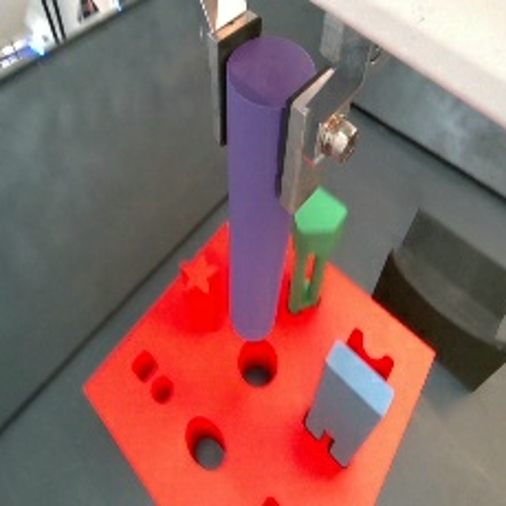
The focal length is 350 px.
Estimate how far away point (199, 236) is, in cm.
45.3
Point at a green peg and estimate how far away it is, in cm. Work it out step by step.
Location: (320, 223)
Edges: (290, 308), (328, 193)
Apparent size = √((328 - 290)² + (308 - 193)²) = 121 px
Real size ≈ 10.0 cm
Depth = focal length × real size / apparent size = 350 × 10.0 / 121 = 28.9 cm
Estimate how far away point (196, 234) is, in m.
0.454
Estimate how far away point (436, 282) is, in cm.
40.4
